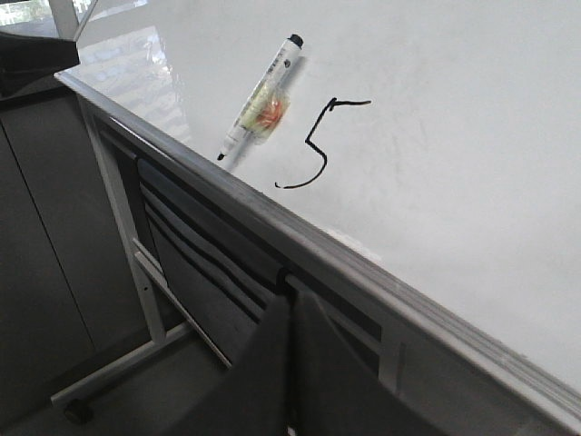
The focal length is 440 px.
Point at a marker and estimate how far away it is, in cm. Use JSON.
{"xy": [285, 59], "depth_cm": 39.3}
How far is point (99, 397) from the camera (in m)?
1.26
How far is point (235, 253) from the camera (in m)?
0.55
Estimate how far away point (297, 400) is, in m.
0.10
